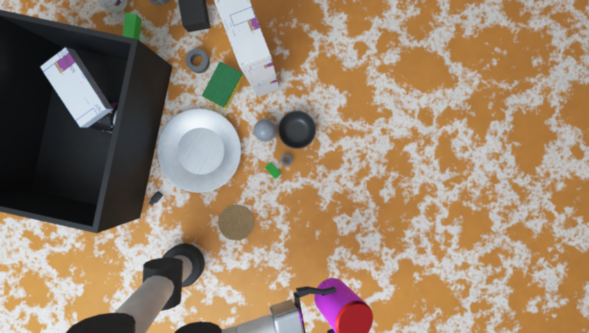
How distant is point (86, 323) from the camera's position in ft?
1.344

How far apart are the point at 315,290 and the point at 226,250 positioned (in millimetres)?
313

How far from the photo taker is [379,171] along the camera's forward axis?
78.0 cm

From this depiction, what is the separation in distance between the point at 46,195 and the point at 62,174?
0.204 ft

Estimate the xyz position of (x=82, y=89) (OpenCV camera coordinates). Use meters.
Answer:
(-0.467, -0.169, 0.673)

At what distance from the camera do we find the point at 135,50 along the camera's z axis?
0.613m

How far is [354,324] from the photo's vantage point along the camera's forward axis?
1.738 ft

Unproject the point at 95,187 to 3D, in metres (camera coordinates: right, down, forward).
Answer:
(-0.511, 0.054, 0.786)

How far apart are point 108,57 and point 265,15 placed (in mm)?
416

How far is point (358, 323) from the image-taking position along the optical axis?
0.532 m

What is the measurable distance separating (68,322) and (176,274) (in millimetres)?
416

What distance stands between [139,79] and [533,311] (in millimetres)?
1096

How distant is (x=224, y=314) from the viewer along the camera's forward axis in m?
0.789

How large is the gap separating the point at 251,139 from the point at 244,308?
0.436 metres

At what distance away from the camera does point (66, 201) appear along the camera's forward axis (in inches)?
29.68

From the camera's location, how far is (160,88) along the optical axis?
2.441 ft

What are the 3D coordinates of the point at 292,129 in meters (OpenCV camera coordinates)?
(-0.006, -0.094, 0.777)

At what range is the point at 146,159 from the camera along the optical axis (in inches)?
29.65
